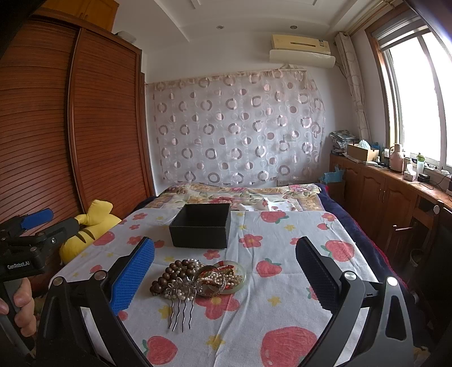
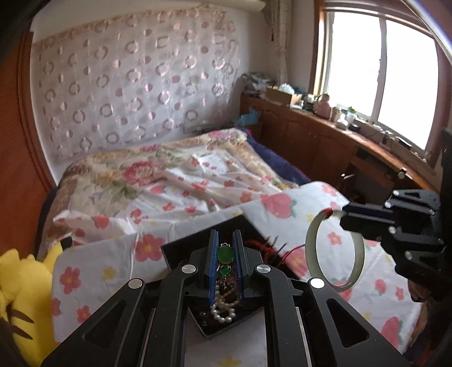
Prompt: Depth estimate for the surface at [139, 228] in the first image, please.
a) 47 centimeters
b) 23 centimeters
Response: a) 47 centimeters

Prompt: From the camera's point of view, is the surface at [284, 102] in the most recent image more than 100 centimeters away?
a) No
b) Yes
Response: b) Yes

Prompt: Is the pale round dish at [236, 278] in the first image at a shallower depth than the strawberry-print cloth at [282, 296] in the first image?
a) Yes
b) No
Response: b) No

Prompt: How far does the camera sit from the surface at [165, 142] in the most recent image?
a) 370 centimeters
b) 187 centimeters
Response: b) 187 centimeters

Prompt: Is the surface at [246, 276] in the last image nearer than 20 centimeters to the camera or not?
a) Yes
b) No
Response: a) Yes

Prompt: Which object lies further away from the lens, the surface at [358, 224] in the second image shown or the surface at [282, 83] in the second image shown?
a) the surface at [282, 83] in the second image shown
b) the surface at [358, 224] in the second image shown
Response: a) the surface at [282, 83] in the second image shown

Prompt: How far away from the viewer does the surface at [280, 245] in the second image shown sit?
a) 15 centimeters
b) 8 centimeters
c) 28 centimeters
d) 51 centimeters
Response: c) 28 centimeters

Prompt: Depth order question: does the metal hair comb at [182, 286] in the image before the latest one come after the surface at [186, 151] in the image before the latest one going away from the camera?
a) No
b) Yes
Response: a) No

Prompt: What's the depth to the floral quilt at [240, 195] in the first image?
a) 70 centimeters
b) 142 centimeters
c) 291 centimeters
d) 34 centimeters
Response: b) 142 centimeters

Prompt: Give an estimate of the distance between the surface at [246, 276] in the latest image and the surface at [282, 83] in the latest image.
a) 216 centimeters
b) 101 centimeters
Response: a) 216 centimeters

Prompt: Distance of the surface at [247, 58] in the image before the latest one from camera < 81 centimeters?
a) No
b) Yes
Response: a) No

